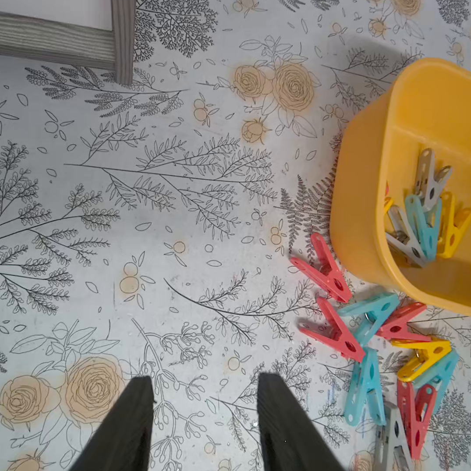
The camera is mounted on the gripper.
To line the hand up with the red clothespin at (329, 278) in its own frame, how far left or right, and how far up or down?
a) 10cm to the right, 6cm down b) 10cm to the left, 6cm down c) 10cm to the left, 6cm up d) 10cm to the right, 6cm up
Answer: a
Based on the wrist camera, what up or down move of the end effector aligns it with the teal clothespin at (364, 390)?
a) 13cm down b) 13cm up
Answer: a
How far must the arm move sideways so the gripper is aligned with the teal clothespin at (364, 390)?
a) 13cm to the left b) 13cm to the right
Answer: b
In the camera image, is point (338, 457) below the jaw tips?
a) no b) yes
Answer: b
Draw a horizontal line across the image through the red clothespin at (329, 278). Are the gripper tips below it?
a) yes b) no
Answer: a
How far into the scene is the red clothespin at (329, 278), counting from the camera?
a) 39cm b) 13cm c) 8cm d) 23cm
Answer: d
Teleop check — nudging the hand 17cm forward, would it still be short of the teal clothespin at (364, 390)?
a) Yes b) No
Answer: b
